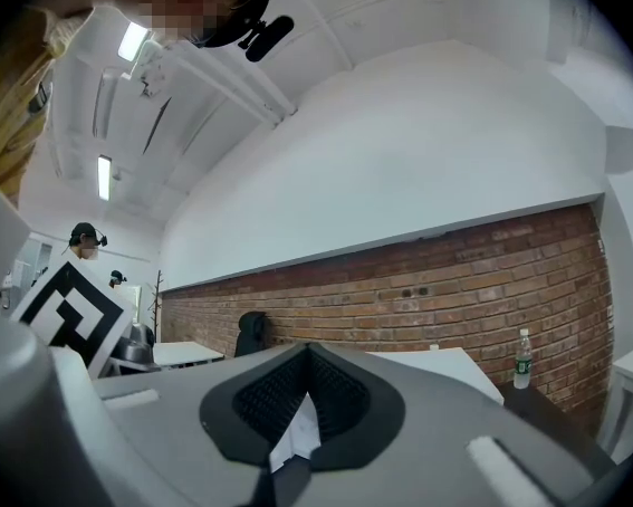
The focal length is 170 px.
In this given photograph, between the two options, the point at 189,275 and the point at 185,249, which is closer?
the point at 189,275

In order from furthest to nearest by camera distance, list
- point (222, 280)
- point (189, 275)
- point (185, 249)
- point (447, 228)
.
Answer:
point (185, 249) → point (189, 275) → point (222, 280) → point (447, 228)

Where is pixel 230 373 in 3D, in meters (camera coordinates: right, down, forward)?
(-0.040, 0.056, 0.063)

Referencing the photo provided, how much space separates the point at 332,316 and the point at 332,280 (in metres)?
0.188

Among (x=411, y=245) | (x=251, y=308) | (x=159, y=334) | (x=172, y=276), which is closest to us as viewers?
(x=411, y=245)

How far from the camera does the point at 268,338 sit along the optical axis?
3.375 feet

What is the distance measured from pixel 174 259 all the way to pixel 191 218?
2.604 feet

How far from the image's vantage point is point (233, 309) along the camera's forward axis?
1295 mm

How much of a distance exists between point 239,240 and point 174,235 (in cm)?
244.0

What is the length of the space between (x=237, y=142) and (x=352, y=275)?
217.2 centimetres

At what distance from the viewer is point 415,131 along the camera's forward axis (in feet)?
2.213

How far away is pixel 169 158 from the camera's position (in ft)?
6.170

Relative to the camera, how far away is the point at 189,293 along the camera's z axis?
1.936 metres

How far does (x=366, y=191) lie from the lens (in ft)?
2.455

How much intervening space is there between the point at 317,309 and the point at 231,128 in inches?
86.50

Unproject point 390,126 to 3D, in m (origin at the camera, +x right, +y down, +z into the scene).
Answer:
(0.398, -0.683, 0.755)

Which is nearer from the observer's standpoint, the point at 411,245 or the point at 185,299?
the point at 411,245

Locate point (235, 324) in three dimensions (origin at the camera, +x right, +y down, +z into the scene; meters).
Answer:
(-0.682, 0.591, 1.251)

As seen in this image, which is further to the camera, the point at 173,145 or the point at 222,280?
the point at 173,145

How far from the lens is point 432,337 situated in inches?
22.74

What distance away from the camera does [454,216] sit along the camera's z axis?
53.0 cm

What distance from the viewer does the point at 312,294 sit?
93.3 cm

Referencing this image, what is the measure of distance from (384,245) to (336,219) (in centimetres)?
26.2
